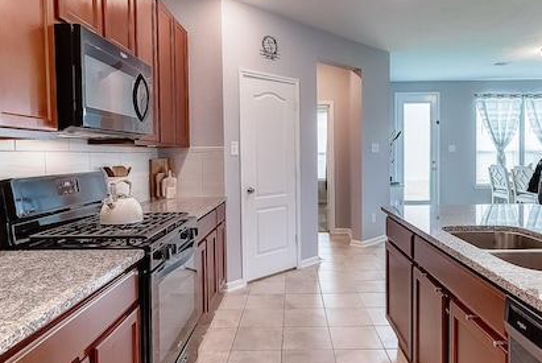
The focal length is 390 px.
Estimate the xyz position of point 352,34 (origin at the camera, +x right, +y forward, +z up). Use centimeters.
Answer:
(97, 440, 172)

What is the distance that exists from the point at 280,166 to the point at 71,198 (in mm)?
2138

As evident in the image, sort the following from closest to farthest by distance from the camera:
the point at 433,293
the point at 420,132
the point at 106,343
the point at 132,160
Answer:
the point at 106,343, the point at 433,293, the point at 132,160, the point at 420,132

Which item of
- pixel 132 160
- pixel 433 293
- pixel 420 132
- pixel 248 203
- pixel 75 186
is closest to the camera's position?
pixel 433 293

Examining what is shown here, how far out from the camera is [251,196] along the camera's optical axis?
3604 mm

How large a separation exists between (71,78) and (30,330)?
0.94 metres

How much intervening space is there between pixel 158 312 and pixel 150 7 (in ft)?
5.97

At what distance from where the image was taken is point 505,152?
289 inches

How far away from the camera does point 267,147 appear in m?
3.73

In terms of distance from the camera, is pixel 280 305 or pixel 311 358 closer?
pixel 311 358

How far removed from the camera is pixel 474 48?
5.02m

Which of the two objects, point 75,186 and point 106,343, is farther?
point 75,186

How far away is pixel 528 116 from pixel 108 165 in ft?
25.6

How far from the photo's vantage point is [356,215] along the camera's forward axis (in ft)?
16.6

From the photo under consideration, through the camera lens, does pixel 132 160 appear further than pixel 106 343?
Yes

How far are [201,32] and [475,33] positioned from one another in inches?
127

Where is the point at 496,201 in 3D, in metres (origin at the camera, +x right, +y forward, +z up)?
(4.10, 6.85, -0.35)

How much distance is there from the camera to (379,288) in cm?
352

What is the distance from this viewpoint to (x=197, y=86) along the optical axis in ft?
11.1

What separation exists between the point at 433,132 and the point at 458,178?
1.03 metres

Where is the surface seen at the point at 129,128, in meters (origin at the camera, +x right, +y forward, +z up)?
(-0.69, 1.94, 0.27)

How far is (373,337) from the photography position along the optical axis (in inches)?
103

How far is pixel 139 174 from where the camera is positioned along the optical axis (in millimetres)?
2997
